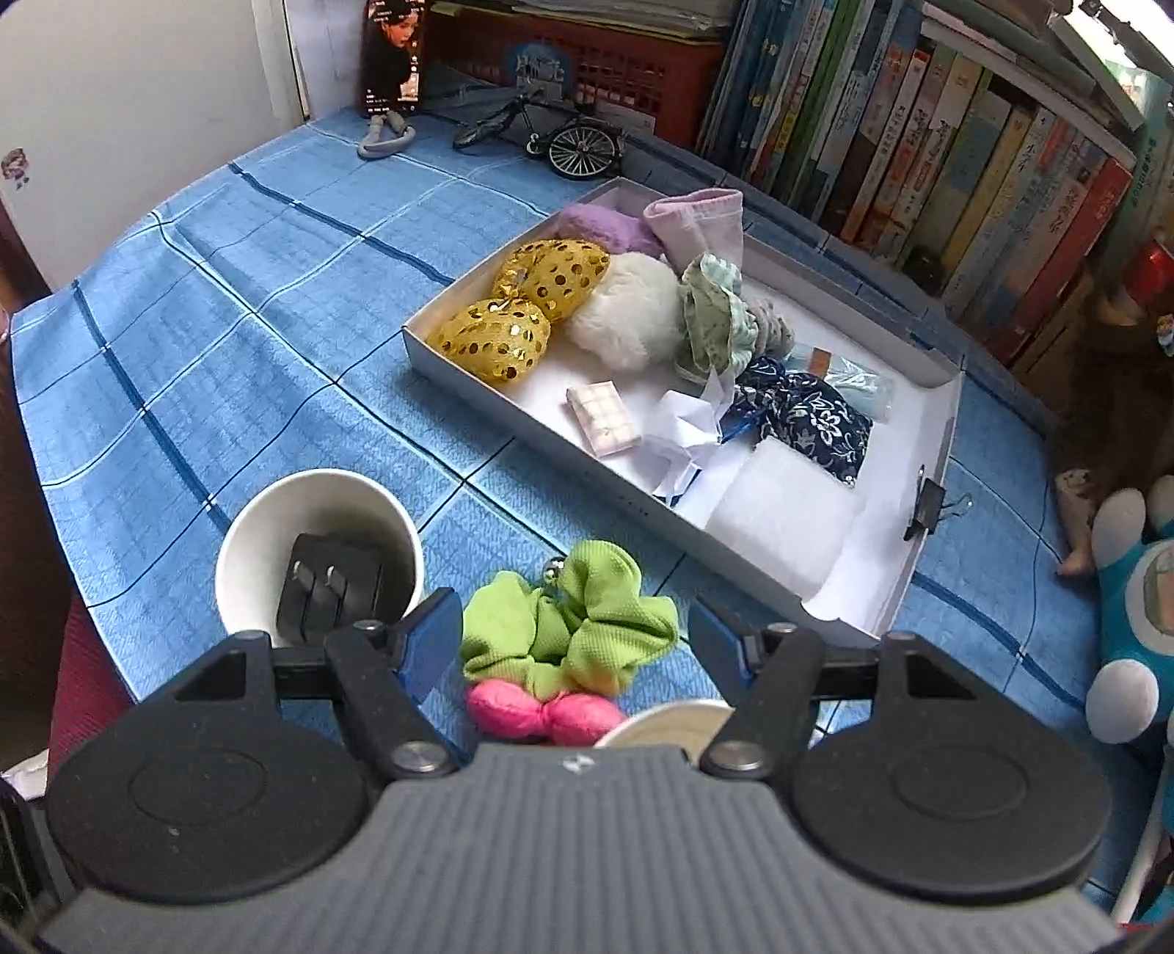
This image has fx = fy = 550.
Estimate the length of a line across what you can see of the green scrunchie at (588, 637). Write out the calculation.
Physical span ≈ 5.1 cm
Edge pixels: (563, 565), (572, 691)
Span in pixels = √((572 − 563)² + (691 − 565)²) = 126 px
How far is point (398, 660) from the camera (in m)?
0.089
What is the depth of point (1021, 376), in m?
0.378
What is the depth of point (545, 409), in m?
0.304
